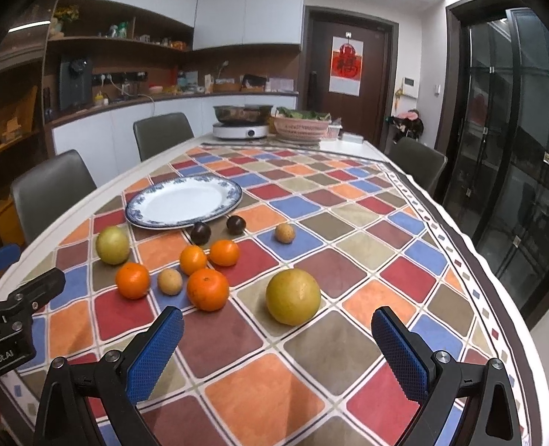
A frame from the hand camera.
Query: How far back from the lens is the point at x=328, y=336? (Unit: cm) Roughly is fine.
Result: 18 centimeters.
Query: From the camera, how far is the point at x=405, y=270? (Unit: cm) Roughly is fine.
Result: 26 centimeters.
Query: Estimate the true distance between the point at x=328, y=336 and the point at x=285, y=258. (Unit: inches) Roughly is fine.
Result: 5 inches.
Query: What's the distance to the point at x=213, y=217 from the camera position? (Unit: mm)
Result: 325 millimeters.
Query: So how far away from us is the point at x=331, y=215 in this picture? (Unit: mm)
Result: 377 millimeters.
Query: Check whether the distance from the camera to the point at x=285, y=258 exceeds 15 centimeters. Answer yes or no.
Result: Yes.
